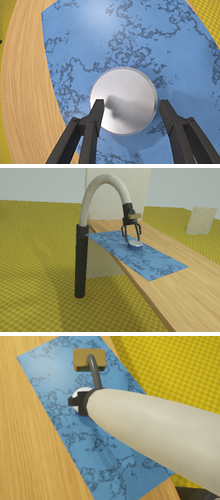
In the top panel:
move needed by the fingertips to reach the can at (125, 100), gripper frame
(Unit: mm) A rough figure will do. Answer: 7 to the left; 1 up; 8 forward
